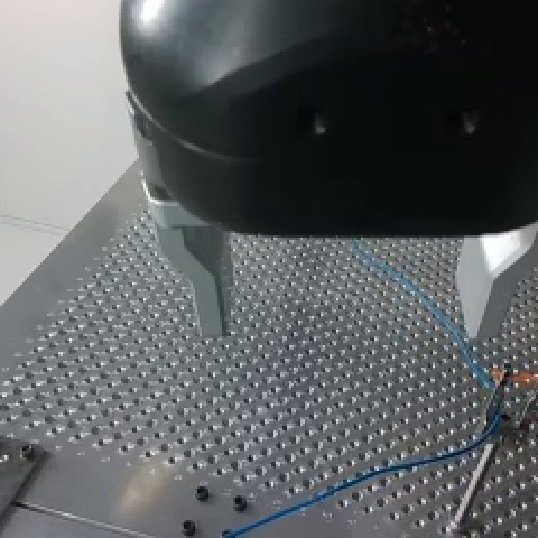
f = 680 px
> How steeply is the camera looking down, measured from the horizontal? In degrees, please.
36
